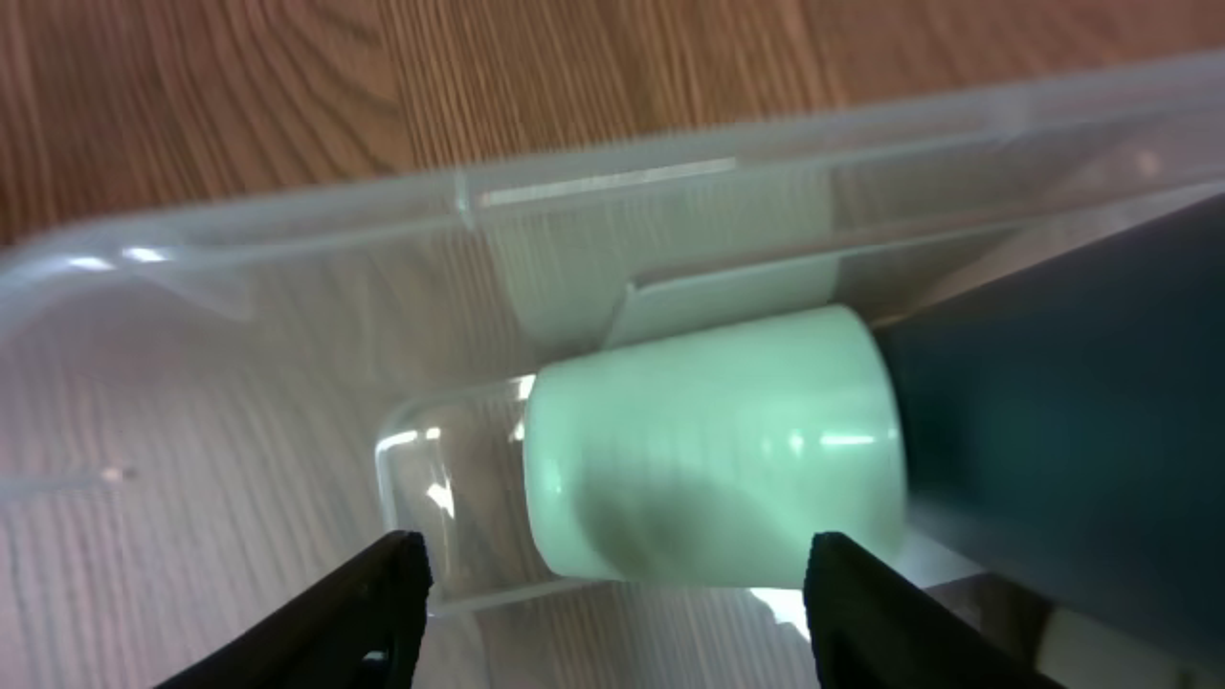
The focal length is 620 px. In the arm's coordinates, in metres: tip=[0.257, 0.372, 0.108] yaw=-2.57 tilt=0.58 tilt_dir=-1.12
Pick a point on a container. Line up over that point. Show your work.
Container: at (862, 209)
Spot straight below the gripper: (589, 521)
Gap right in the picture ≈ 0.046 m
Gap up in the picture ≈ 0.060 m
Picture right, in the arm's axes = (cos(yaw), sin(yaw)) = (cos(-2.57), sin(-2.57)) = (-0.841, -0.541)
Picture up, in the arm's axes = (-sin(yaw), cos(yaw)) = (0.541, -0.841)
Move = gap right * picture right + gap up * picture up = 0.046 * (-0.841, -0.541) + 0.060 * (0.541, -0.841) = (-0.006, -0.075) m
Goal = tip + move = (0.257, 0.372) + (-0.006, -0.075) = (0.251, 0.297) m
Distance to move = sqrt((-0.006)^2 + (-0.075)^2) = 0.075 m
Already lined up (within 0.02 m)? 0.075 >= 0.02, so no
